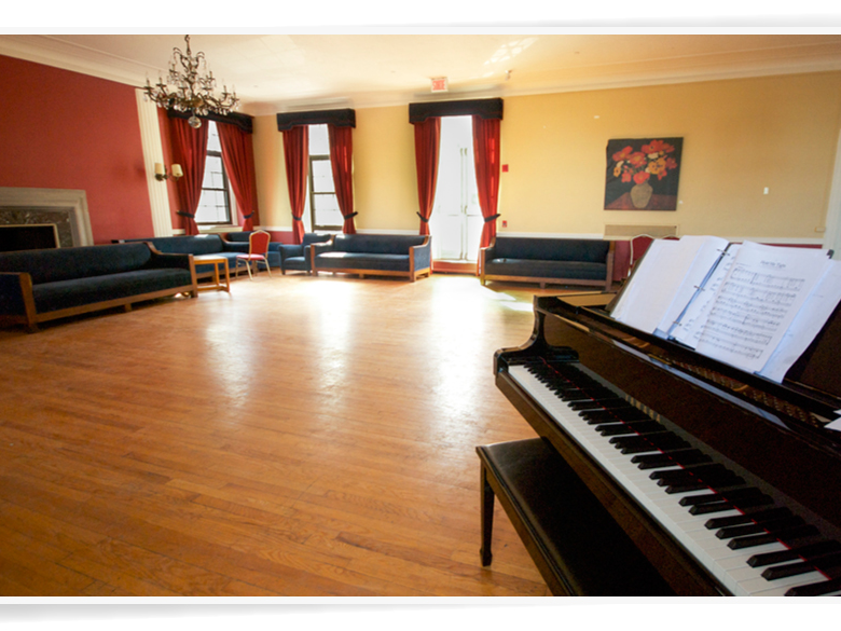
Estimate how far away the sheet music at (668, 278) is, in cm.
139.3
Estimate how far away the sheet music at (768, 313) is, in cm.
102.4
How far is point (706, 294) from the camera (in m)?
1.19
